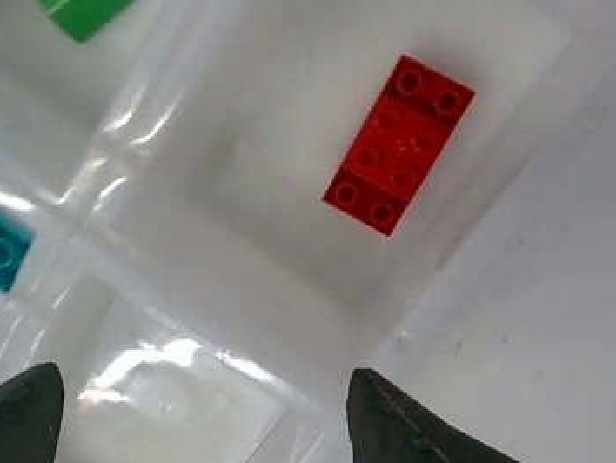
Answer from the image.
Depth of pixel (421, 96) from the viewer? Approximately 10.8 inches.
Distance from pixel (14, 256) to pixel (435, 80)? Roughly 7.6 inches in a straight line.
Is pixel (435, 80) less than 22 inches out from the lens? (yes/no) yes
What's the length of the vector from pixel (611, 40) to pixel (103, 442)? Around 11.1 inches.
distance camera pixel (468, 202) Close to 11.6 inches.
i need the depth for pixel (611, 40) 9.2 inches from the camera.
please estimate depth for pixel (103, 442) Maybe 13.3 inches.
please estimate depth for pixel (14, 256) Maybe 11.6 inches.
